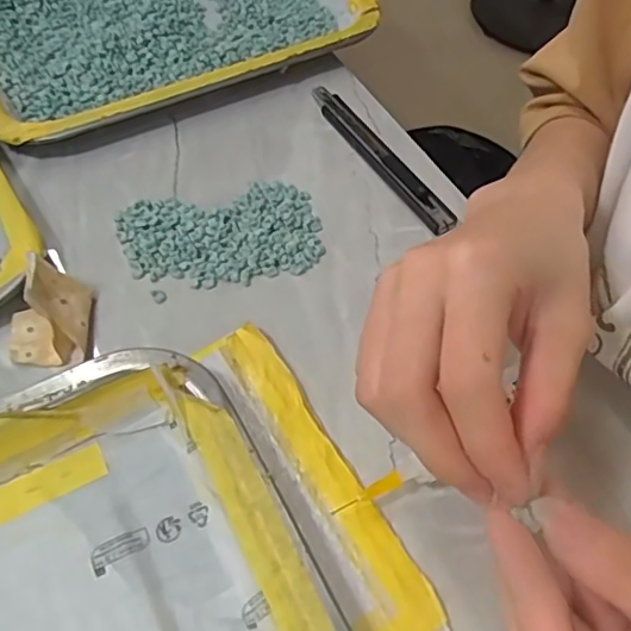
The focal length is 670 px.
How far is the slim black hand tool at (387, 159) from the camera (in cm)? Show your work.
Edge pixels: (313, 90), (449, 231)
True size parallel to the image plane ~ 11.3 cm
Size in pixels = sqrt((449 - 313)**2 + (231 - 90)**2) = 196 px
Depth = focal length * true size / size in pixels = 670 * 11.3 / 196 = 38.6 cm
